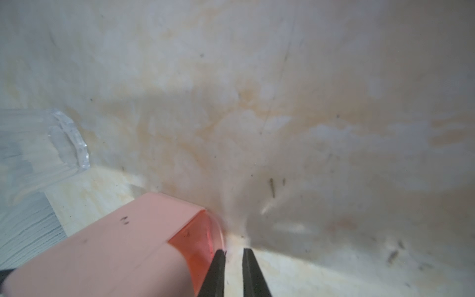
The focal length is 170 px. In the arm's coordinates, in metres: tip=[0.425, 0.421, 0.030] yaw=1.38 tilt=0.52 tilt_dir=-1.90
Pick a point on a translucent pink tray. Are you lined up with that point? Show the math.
Translucent pink tray: pixel (195, 239)
Going straight down, the gripper lands at: (242, 237)
Gap right in the image ≈ -0.023 m
Gap up in the image ≈ 0.001 m
Image right, in the arm's axes = (cos(yaw), sin(yaw)) = (cos(1.38), sin(1.38)) = (0.190, 0.982)
Image up, in the arm's axes = (-sin(yaw), cos(yaw)) = (-0.982, 0.190)
Move = gap right × image right + gap up × image up = -0.023 × (0.190, 0.982) + 0.001 × (-0.982, 0.190) = (-0.005, -0.022) m
Goal = tip + move = (0.425, 0.421) + (-0.005, -0.022) = (0.420, 0.399) m
Distance to move = √((-0.005)² + (-0.022)²) = 0.023 m
Lined up (within 0.02 m)? 0.023 ≥ 0.02, so no
